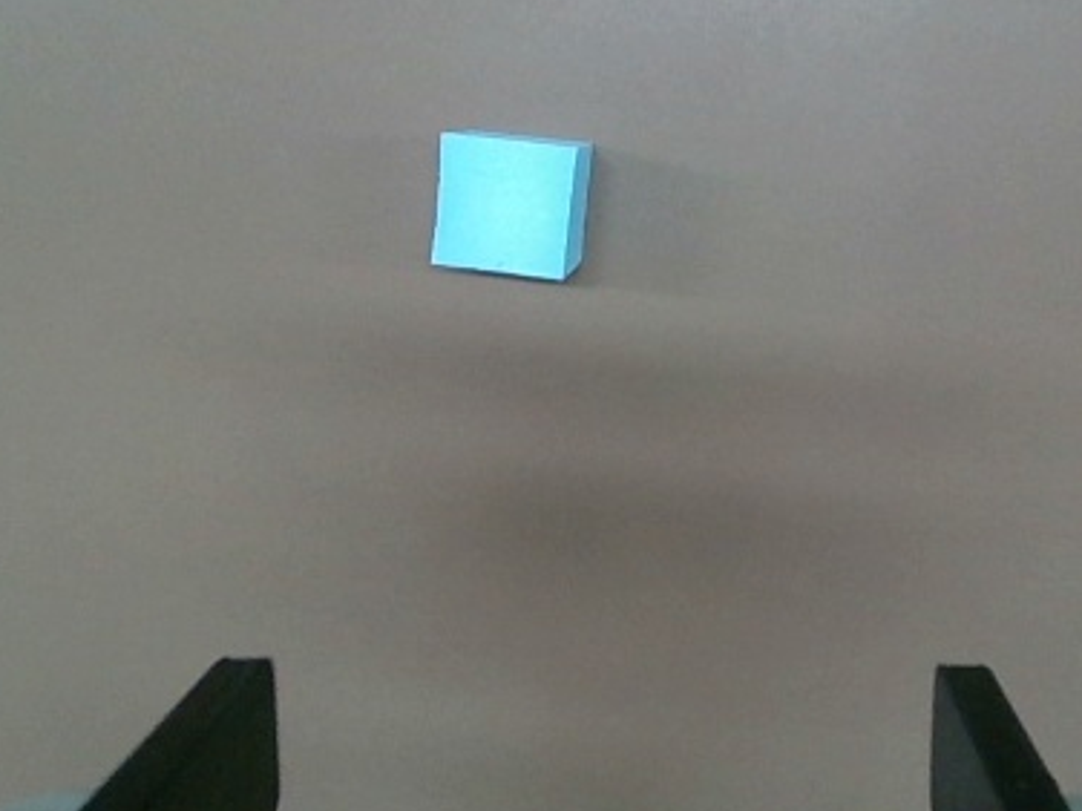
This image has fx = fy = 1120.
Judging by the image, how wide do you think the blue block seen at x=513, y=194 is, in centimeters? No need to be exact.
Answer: Best guess: 7 centimeters.
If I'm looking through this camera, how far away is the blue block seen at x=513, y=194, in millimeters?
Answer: About 517 millimeters.
